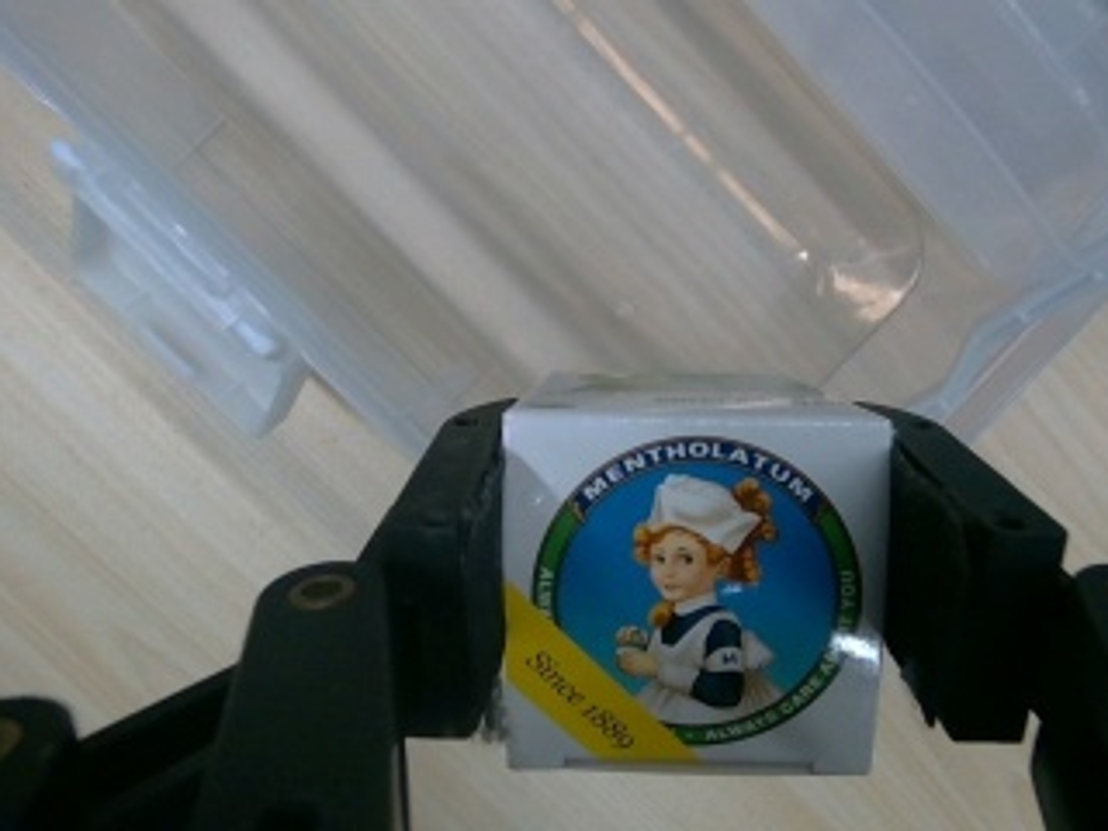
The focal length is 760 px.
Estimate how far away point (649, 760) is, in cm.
8.5
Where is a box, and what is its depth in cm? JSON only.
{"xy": [697, 483], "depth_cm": 8.4}
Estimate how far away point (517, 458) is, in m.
0.084
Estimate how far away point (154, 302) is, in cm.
19.6
